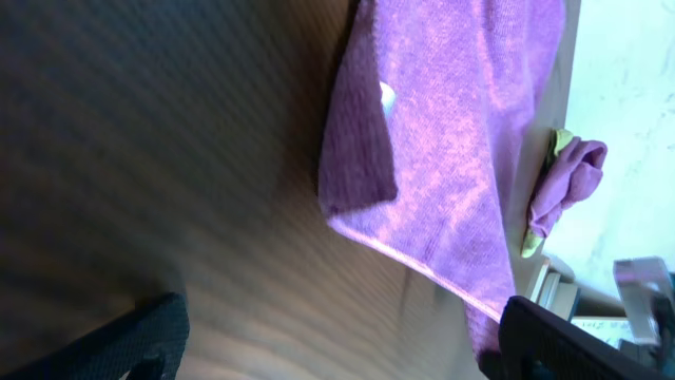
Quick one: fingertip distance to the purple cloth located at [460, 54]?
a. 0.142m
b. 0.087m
a
